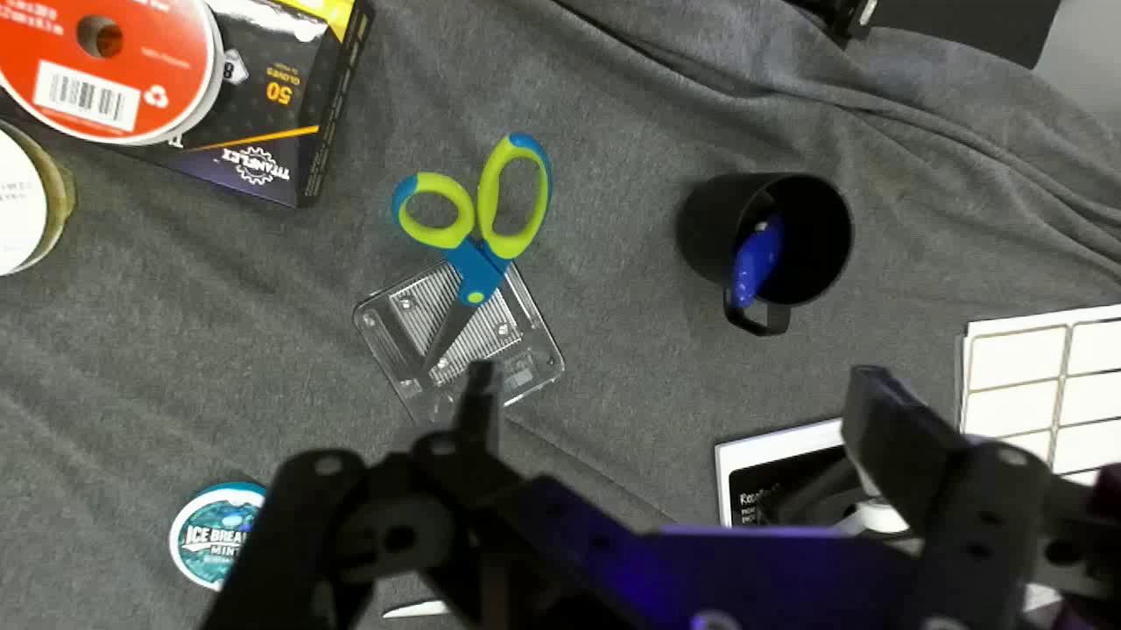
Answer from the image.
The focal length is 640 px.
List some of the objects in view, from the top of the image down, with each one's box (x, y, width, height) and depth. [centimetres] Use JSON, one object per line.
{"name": "green and blue scissors", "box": [391, 133, 161, 238], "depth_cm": 37.3}
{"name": "black mug", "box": [677, 173, 177, 163], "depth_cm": 44.3}
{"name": "blue object", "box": [730, 214, 55, 95], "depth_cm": 45.1}
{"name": "clear plastic case", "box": [354, 262, 211, 160], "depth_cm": 46.3}
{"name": "round mint tin", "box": [169, 482, 96, 109], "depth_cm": 44.8}

